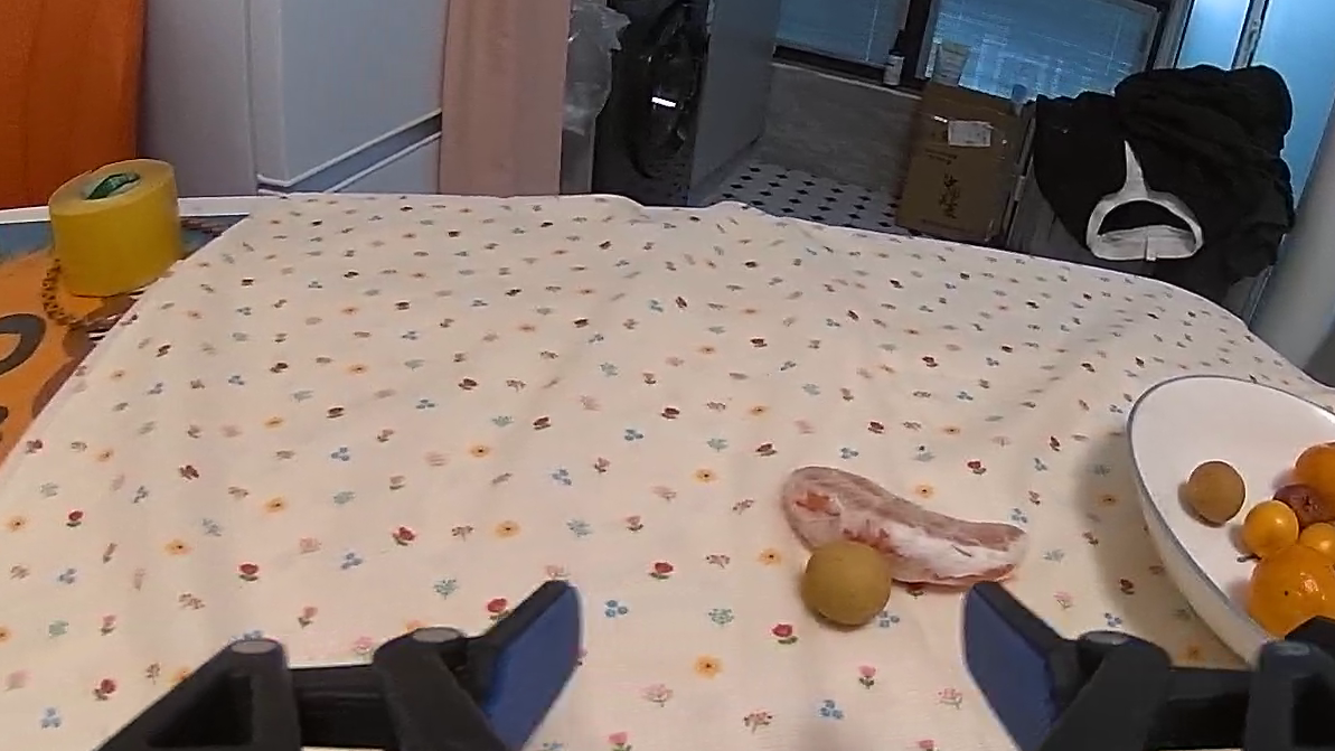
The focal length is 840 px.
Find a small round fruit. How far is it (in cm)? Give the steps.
Position in the image: (842, 578)
Edge pixels: (804, 569), (888, 597)
Span in pixels = sqrt((888 - 804)^2 + (597 - 569)^2) = 89 px
Physical span ≈ 2.7 cm
Depth = focal length * physical span / span in pixels = 840 * 2.7 / 89 = 25.5 cm
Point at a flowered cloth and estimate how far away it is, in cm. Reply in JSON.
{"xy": [364, 421], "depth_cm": 29.4}
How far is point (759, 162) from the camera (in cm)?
275.3
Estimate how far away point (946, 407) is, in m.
0.377
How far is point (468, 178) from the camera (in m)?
1.145
